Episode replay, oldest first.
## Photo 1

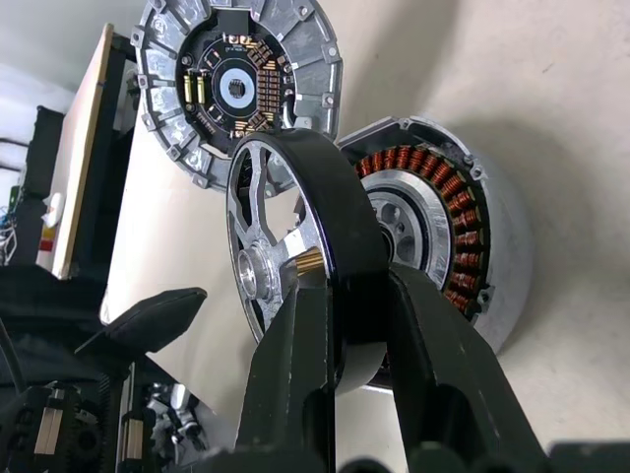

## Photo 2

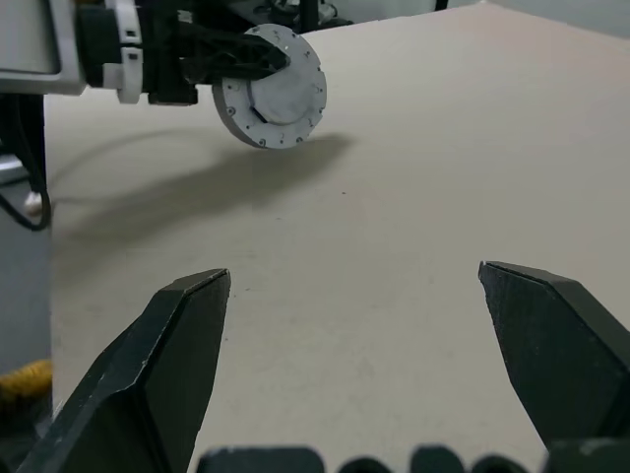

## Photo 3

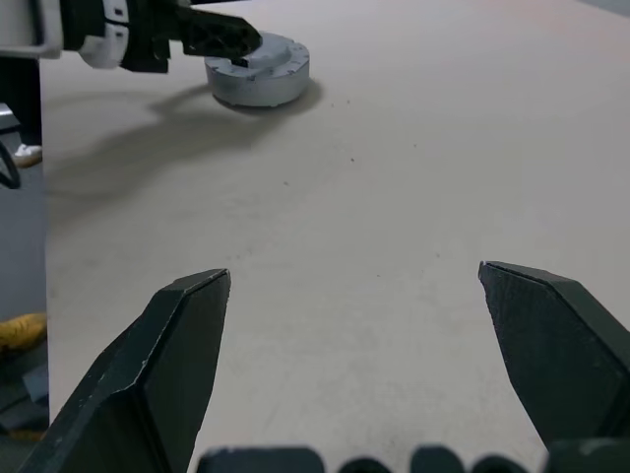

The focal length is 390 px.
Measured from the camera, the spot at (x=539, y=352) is 7.8cm away.
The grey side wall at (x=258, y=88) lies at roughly 31.3cm from the camera.
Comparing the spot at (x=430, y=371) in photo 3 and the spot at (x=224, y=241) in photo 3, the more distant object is the spot at (x=224, y=241) in photo 3.
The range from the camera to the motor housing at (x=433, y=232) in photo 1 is 12.2cm.
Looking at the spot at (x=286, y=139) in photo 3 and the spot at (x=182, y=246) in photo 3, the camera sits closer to the spot at (x=182, y=246) in photo 3.
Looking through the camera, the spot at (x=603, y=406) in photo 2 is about 6.2cm away.
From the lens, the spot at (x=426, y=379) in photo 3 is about 17.0cm away.
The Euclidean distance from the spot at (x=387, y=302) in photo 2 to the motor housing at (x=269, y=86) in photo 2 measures 17.7cm.
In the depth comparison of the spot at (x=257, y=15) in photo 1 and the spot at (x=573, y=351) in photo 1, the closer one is the spot at (x=573, y=351) in photo 1.
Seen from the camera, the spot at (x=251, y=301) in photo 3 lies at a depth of 19.7cm.
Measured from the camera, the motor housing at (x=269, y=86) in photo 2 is 28.3cm away.
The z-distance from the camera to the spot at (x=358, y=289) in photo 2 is 22.4cm.
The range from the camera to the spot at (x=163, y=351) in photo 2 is 6.4cm.
